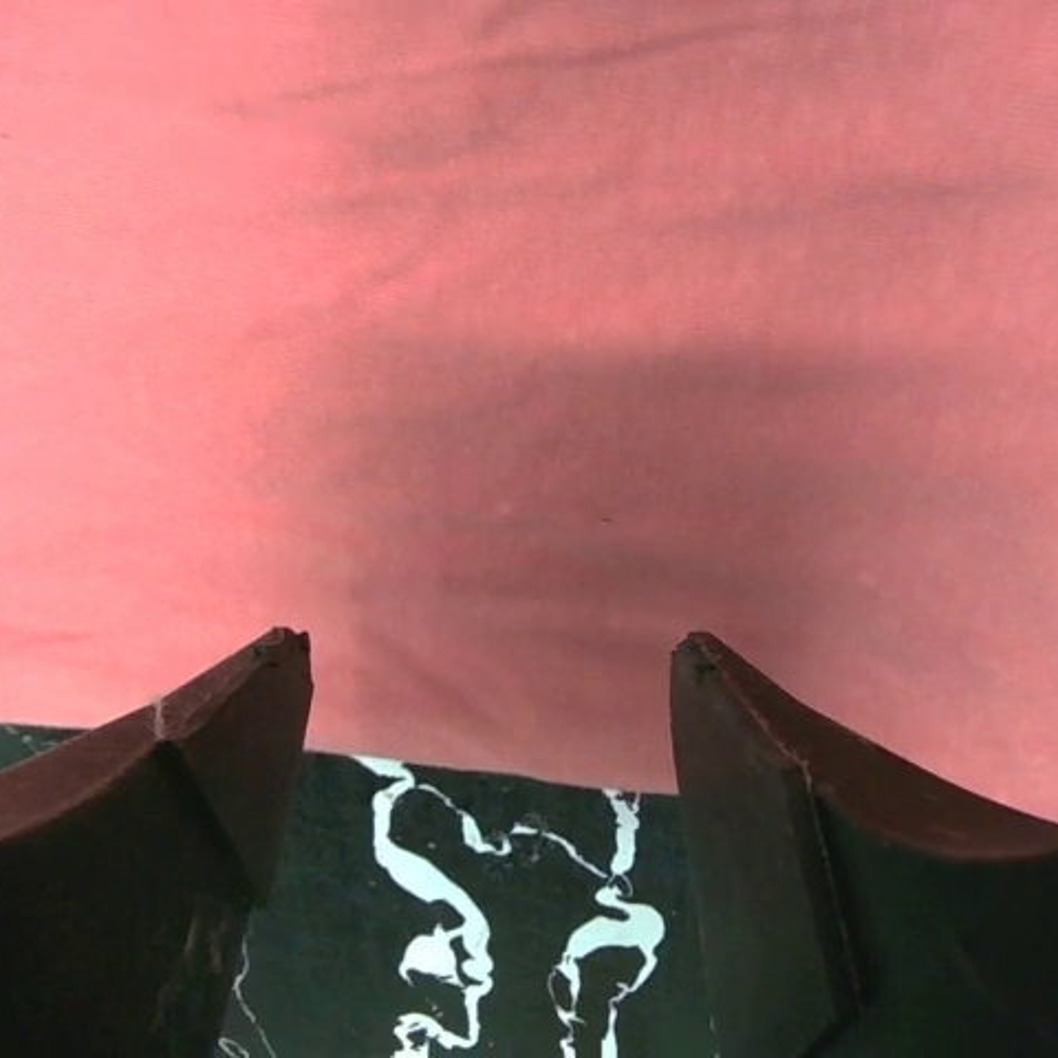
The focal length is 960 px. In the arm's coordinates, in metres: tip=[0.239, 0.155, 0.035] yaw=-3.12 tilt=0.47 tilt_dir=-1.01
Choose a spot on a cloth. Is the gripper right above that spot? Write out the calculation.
Cloth: at (508, 336)
Where the gripper would land: (518, 583)
Offset right in the picture ≈ -0.001 m
Offset up in the picture ≈ 0.044 m
Picture right, in the arm's axes = (cos(yaw), sin(yaw)) = (cos(-3.12), sin(-3.12)) = (-1.000, -0.022)
Picture up, in the arm's axes = (-sin(yaw), cos(yaw)) = (0.022, -1.000)
Move = offset right * picture right + offset up * picture up = -0.001 * (-1.000, -0.022) + 0.044 * (0.022, -1.000) = (0.002, -0.044) m
Target = tip + move = (0.239, 0.155) + (0.002, -0.044) = (0.241, 0.111) m
Length of the move = sqrt(0.002^2 + (-0.044)^2) = 0.044 m
Lined up (within 0.02 m)? 0.044 >= 0.02, so no
